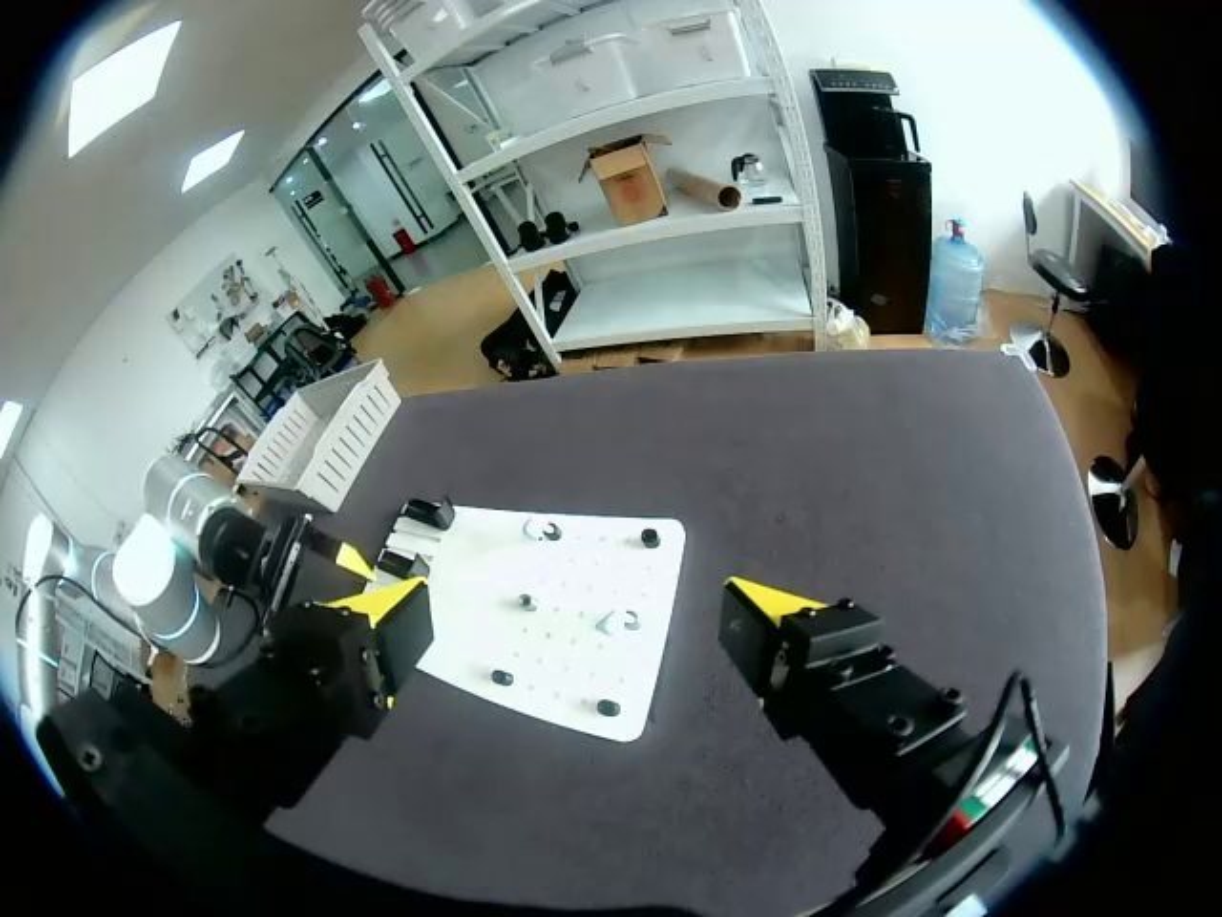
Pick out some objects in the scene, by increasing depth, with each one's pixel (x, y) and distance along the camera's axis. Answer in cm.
white pegboard: [564, 621], 26.4 cm
black plastic clip: [440, 516], 34.8 cm
white plastic basket: [296, 423], 68.9 cm
brown cardboard tube: [718, 195], 103.7 cm
cardboard box: [625, 170], 104.0 cm
white metal shelf: [686, 216], 111.0 cm
white metal shelf: [745, 297], 144.1 cm

